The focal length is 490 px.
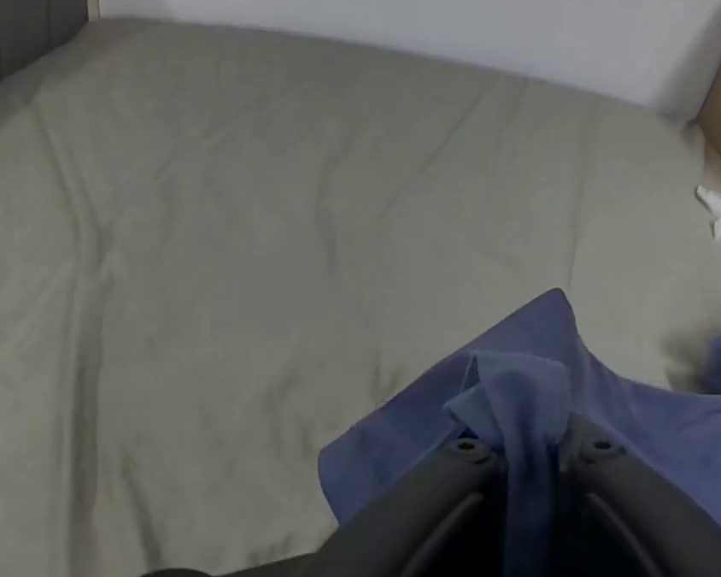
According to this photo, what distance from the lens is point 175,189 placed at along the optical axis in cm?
55.6

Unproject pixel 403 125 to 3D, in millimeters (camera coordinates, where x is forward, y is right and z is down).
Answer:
(691, 57, -239)

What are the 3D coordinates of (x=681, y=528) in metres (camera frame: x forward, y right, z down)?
(0.057, 0.044, 0.039)

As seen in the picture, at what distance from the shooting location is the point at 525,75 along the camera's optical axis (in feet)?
2.938

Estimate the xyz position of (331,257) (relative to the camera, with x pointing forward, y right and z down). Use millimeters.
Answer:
(491, -29, -30)

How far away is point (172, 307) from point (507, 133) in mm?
536

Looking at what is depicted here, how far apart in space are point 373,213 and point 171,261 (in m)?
0.224

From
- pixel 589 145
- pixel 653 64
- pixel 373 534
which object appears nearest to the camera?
pixel 373 534

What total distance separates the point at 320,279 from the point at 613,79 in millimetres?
817

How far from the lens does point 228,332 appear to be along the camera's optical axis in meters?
0.424

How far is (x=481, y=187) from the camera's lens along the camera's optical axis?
0.589 metres

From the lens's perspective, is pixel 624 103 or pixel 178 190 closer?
pixel 178 190

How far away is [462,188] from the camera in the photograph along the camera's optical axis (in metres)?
0.587

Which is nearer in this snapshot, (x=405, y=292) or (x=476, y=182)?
(x=405, y=292)

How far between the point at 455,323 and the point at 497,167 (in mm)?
289

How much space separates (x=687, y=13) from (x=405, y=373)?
0.933 m

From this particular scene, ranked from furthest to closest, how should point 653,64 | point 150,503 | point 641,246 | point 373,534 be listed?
point 653,64
point 641,246
point 150,503
point 373,534

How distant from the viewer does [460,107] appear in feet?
2.460

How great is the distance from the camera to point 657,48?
2.591 ft

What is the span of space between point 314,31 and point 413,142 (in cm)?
50.4

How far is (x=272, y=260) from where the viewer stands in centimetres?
48.4

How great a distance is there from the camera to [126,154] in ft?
1.971

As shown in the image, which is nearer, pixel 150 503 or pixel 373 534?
pixel 373 534
